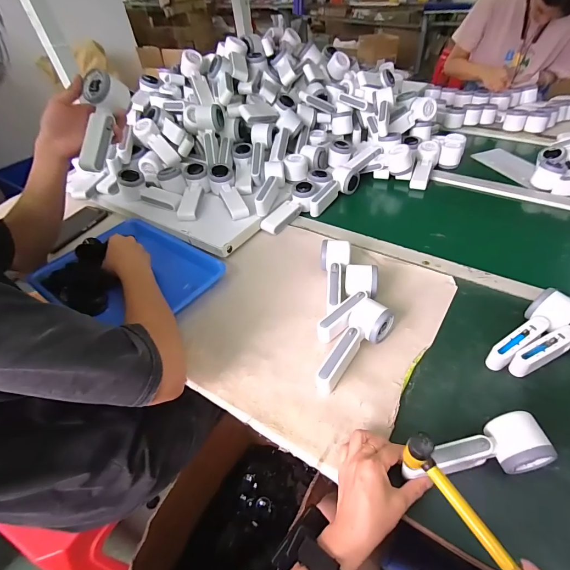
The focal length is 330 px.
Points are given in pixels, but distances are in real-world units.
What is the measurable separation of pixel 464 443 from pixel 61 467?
0.562 metres

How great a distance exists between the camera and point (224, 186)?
80.6cm

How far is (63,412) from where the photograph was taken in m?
0.507

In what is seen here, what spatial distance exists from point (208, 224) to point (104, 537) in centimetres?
66.5

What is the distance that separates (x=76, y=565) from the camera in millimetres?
603

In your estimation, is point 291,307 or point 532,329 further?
point 291,307

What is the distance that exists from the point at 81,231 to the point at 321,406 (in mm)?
732

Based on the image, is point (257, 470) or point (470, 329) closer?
point (470, 329)

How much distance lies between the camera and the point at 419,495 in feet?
1.112

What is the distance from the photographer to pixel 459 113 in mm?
1048

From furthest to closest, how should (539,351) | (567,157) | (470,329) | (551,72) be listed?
(551,72) → (567,157) → (470,329) → (539,351)

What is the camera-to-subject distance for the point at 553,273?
828 mm

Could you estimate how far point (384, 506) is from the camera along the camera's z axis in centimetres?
32.2

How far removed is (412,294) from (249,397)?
1.087 ft

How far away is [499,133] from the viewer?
105.8 cm

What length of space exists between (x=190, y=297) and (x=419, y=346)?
0.406 meters

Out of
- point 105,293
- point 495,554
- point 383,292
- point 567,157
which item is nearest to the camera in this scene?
point 495,554

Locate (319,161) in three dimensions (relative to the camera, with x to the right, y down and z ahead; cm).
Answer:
(9.1, -30.7, 85.6)

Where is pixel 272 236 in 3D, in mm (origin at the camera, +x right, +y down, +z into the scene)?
(-25, -103, 741)

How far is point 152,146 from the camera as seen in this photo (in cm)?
90.5

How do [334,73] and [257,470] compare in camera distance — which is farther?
[334,73]

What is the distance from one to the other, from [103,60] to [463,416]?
288.3cm

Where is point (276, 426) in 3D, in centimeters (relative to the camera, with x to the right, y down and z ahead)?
(-1.0, 19.3, 44.0)
